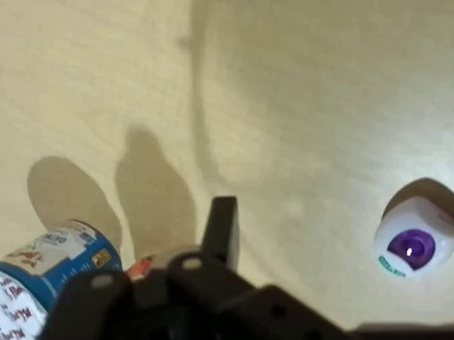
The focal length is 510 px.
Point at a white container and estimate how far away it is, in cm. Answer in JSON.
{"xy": [419, 232], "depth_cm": 26.9}
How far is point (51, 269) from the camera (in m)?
0.367
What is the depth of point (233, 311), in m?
0.092
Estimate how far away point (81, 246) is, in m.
0.401
